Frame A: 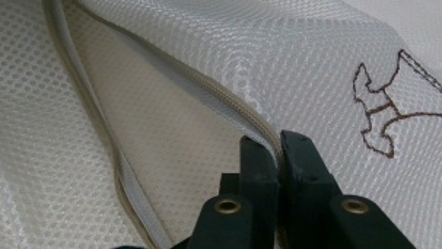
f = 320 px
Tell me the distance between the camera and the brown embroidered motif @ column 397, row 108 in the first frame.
It's roughly 6.3 in from the lens.
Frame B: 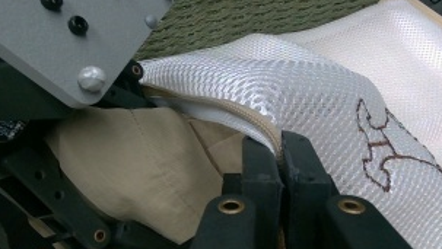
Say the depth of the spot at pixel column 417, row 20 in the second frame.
14.0 in, roughly.
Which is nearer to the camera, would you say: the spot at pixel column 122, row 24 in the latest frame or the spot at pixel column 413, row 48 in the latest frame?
The spot at pixel column 122, row 24 in the latest frame is nearer the lens.
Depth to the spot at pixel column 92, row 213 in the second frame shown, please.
About 4.0 in from the camera.
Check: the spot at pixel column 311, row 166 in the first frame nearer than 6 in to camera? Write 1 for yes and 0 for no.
1
